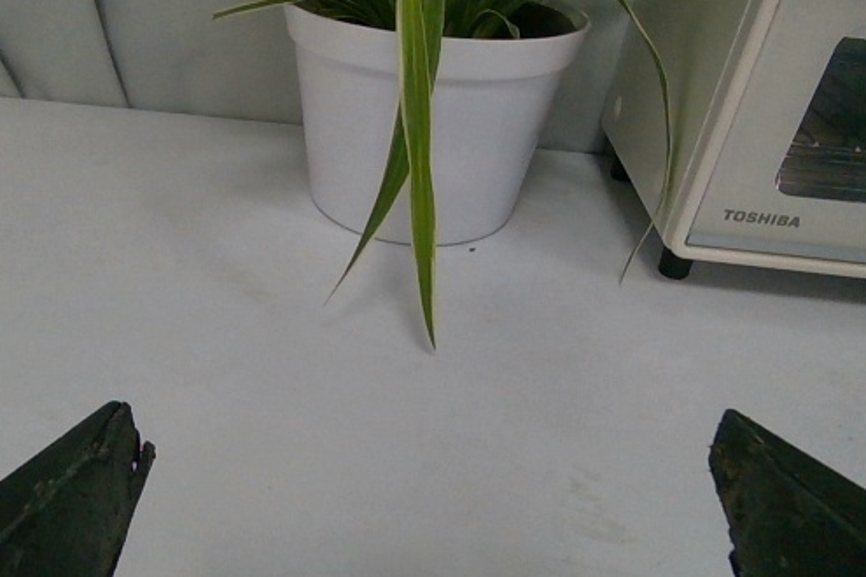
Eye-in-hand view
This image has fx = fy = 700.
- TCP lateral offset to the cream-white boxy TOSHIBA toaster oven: 18 centimeters right
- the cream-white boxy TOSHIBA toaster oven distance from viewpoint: 31 centimeters
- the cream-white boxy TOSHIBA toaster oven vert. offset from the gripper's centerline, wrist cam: 3 centimeters up
